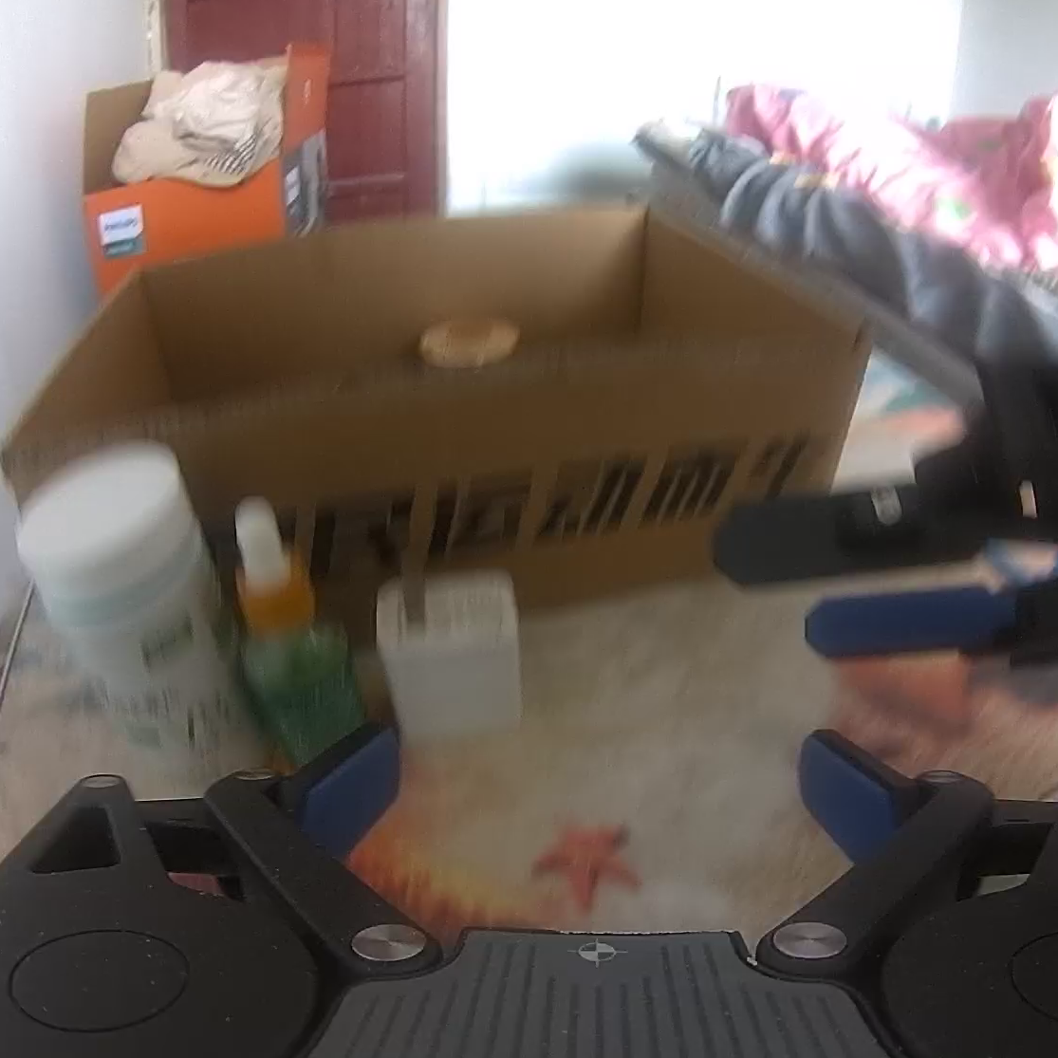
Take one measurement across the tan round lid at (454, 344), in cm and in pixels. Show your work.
Actual size ≈ 5.5 cm
Edges: (417, 344), (518, 344)
Apparent size = 518 − 417 = 101 px
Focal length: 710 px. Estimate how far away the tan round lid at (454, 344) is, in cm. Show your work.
Distance = focal length × actual size / apparent size = 710 × 5.5 / 101 = 38.7 cm
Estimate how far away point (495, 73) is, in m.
1.620
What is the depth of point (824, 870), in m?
0.199
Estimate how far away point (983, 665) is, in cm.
26.7
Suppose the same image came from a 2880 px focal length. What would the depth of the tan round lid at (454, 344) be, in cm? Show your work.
Distance = focal length × actual size / apparent size = 2880 × 5.5 / 101 = 156.8 cm
